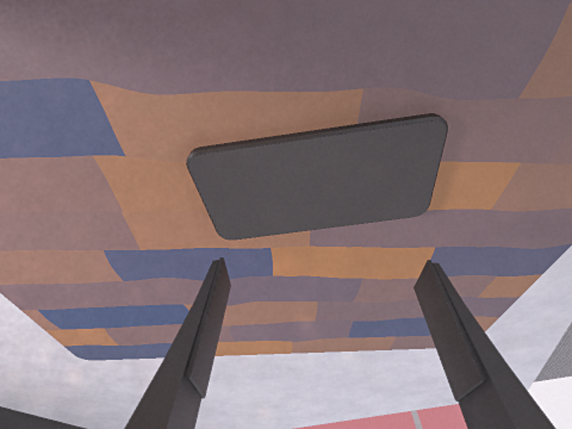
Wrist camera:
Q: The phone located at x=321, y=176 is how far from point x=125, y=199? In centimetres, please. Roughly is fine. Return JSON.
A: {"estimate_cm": 14}
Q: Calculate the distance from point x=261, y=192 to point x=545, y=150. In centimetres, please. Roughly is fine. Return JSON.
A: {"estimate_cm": 19}
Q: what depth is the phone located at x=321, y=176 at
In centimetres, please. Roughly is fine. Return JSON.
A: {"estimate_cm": 17}
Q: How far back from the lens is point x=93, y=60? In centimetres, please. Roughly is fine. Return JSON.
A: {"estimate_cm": 14}
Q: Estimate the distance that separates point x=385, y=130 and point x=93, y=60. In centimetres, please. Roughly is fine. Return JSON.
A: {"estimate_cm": 15}
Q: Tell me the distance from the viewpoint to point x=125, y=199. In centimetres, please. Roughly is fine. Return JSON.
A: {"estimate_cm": 19}
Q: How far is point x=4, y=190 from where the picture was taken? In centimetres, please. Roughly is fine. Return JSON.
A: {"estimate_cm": 18}
